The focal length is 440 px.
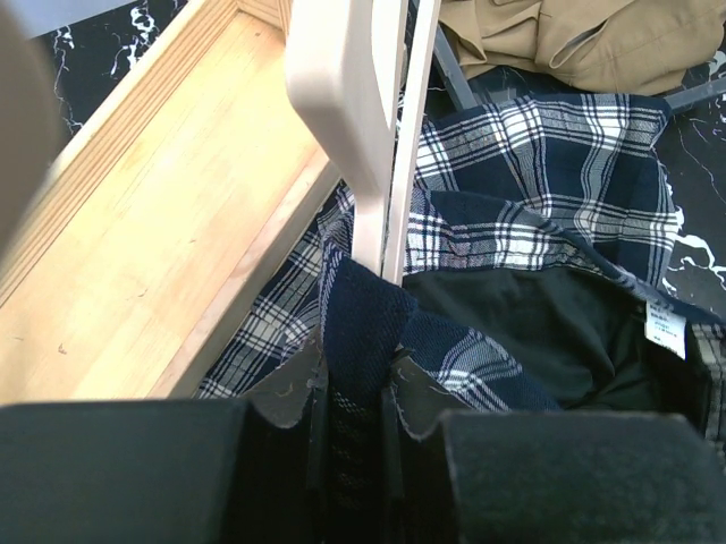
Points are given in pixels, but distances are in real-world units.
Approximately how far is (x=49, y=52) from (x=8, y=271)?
0.929 ft

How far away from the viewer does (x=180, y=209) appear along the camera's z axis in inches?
17.93

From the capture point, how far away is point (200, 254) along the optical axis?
44.1 centimetres

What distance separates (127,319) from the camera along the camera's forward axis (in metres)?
0.428

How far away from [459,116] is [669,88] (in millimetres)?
243

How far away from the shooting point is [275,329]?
42.3cm

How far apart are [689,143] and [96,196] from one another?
2.027ft

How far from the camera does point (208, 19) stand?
1.590 ft

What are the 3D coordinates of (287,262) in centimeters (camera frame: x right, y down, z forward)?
(-7.6, -1.4, 43.9)

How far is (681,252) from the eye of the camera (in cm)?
41.8

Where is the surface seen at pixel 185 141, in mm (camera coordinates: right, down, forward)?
(-194, -147, 476)

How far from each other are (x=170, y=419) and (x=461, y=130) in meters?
0.363

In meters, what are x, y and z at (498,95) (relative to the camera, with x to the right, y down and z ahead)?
(0.144, -0.195, 0.474)

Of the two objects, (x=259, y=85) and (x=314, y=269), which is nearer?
(x=314, y=269)

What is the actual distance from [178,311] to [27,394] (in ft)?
0.524

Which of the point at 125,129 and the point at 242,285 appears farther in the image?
the point at 125,129

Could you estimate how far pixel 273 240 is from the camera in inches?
15.53

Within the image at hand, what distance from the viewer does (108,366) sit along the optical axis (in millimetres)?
416

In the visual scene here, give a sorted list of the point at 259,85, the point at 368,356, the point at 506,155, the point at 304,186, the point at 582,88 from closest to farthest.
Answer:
the point at 368,356 < the point at 506,155 < the point at 304,186 < the point at 582,88 < the point at 259,85

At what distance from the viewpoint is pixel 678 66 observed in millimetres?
411

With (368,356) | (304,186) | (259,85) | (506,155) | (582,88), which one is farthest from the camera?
(259,85)

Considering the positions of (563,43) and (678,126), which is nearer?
(563,43)

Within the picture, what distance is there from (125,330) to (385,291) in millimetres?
402
